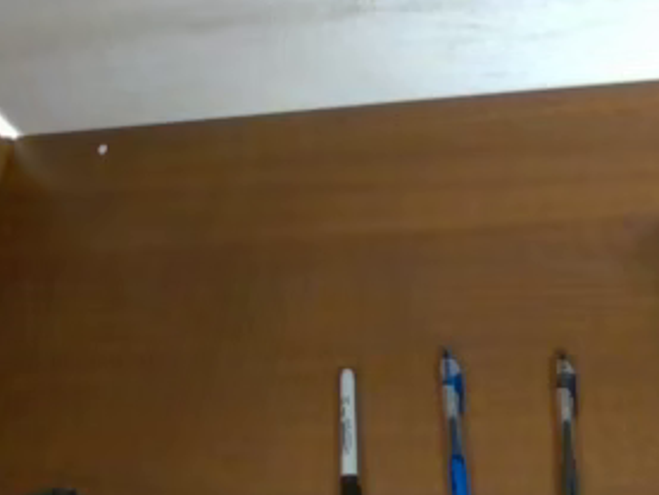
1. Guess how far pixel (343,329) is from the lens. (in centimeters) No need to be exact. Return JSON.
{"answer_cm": 66}
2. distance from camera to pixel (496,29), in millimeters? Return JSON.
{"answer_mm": 671}
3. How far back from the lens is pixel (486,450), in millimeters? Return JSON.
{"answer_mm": 572}
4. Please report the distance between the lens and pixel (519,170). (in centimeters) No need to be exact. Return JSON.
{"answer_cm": 69}
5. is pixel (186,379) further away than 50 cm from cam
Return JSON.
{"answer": true}
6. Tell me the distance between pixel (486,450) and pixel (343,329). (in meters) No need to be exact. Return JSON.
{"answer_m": 0.16}
